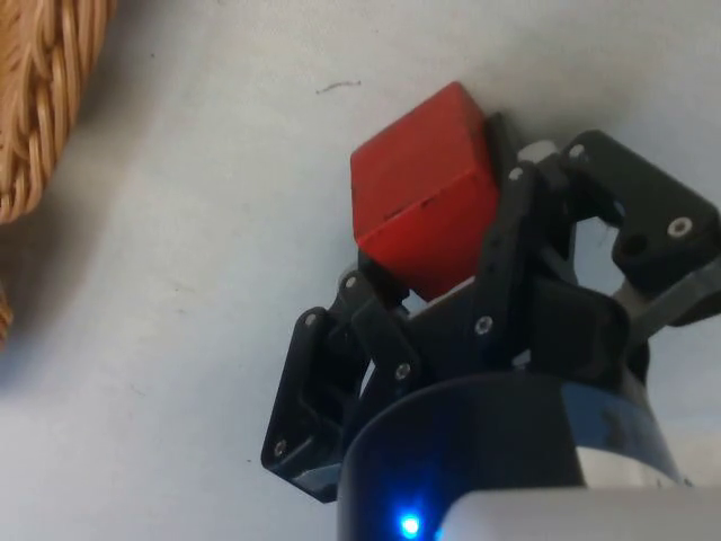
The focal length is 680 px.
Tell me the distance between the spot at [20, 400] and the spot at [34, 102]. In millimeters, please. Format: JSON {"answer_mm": 273}
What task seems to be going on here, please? The gripper seems to be grasping or releasing a block on a pale surface.
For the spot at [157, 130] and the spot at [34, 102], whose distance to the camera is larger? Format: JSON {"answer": "spot at [157, 130]"}
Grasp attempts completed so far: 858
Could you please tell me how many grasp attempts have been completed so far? So far, 858 grasp attempts have been completed.
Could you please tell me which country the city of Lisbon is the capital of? Lisbon is the capital of Portugal.
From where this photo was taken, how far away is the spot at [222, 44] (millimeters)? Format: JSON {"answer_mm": 227}
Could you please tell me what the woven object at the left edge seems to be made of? It seems to be made of wicker or a similar woven material.
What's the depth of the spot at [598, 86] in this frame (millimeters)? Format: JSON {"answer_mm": 238}
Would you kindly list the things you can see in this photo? I can see a black robotic gripper with a blue light, a red block, a pale surface and part of a tan woven object.
